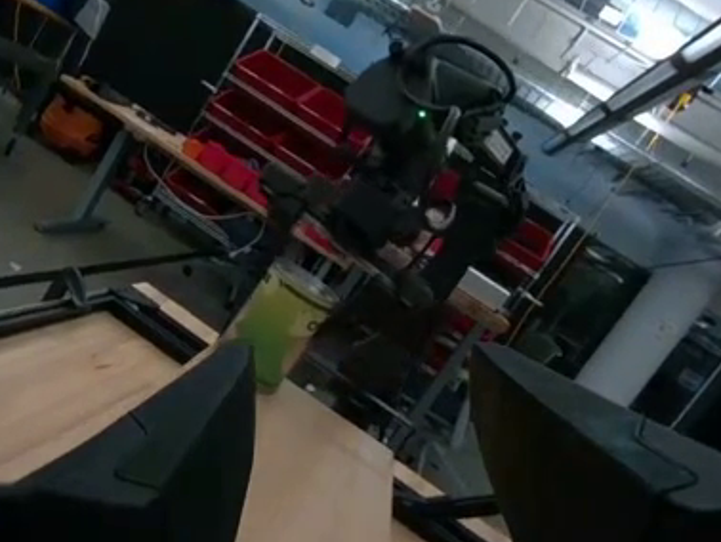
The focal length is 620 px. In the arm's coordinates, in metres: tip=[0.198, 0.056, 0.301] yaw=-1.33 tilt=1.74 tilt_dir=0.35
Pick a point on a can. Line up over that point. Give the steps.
Can: at (288, 306)
Where the gripper would land: below the image
Error right in the image ~ 0.011 m
Error up in the image ~ 0.379 m
Image right, in the arm's axes = (cos(yaw), sin(yaw)) = (cos(-1.33), sin(-1.33)) = (0.238, -0.971)
Image up, in the arm's axes = (-sin(yaw), cos(yaw)) = (0.971, 0.238)
Move = error right * image right + error up * image up = 0.011 * (0.238, -0.971) + 0.379 * (0.971, 0.238) = (0.371, 0.080) m
New position = tip + move = (0.198, 0.056) + (0.371, 0.080) = (0.569, 0.136) m
Length of the move = sqrt(0.371**2 + 0.080**2) = 0.380 m
Already lined up (within 0.02 m)? 0.380 >= 0.02, so no
